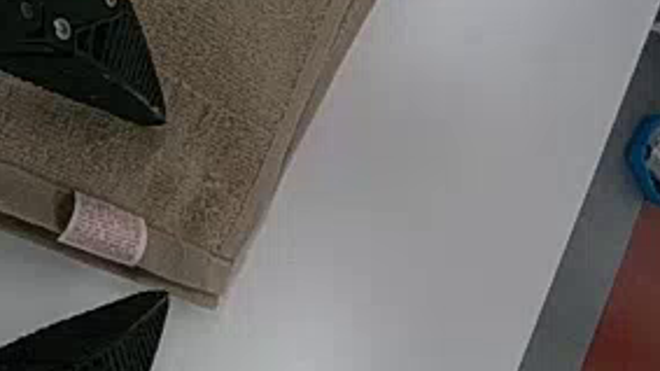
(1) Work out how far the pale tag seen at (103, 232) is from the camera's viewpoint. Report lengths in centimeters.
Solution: about 17.4 centimeters
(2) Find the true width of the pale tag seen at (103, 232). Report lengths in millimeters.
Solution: about 19 millimeters
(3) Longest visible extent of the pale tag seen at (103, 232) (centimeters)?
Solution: about 2.6 centimeters
